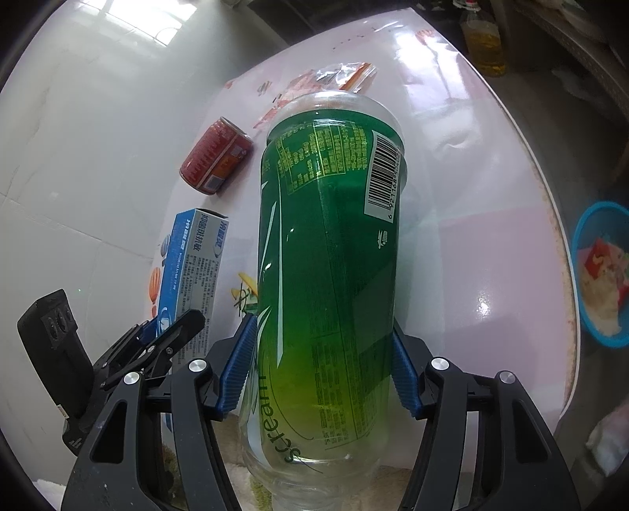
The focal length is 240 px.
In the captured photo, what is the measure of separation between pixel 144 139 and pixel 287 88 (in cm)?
39.3

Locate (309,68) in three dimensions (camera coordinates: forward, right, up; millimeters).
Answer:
(291, -20, 299)

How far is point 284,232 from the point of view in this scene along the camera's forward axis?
0.089 meters

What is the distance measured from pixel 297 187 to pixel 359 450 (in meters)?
0.110

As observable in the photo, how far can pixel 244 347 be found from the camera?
92 mm

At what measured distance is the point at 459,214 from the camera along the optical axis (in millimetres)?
124

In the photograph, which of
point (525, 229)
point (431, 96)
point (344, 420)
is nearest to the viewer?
point (344, 420)

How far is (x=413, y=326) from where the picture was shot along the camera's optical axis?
0.403ft

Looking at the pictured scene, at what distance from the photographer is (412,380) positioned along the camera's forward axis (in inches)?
2.78

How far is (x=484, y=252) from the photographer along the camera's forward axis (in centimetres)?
11.1

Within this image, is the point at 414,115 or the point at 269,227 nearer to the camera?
the point at 269,227

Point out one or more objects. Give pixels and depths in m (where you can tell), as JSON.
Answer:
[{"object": "green-labelled plastic bottle", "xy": [330, 256], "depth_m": 0.084}, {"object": "white tiled wall", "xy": [59, 157]}, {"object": "box", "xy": [193, 259], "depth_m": 0.177}, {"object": "blue basket", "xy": [601, 275]}, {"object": "oil bottle", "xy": [483, 43]}]

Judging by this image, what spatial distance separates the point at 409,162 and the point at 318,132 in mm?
92

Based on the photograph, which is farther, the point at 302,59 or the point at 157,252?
the point at 157,252

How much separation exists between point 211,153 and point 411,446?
0.337 m

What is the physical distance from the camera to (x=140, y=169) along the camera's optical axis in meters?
0.418

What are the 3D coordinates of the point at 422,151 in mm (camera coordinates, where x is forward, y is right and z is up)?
(149, 72, 78)

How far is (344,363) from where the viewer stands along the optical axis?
0.265 feet
